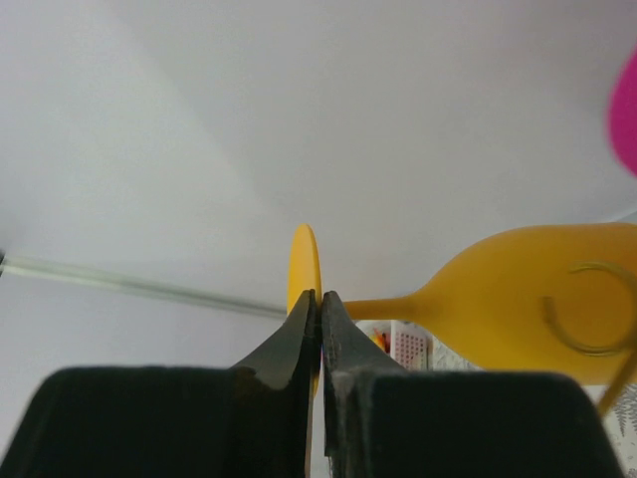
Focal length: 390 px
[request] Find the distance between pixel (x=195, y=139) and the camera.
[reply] approx. 17 inches
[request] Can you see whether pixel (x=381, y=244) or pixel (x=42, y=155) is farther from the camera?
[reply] pixel (x=381, y=244)
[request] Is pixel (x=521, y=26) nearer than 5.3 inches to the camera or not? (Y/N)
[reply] N
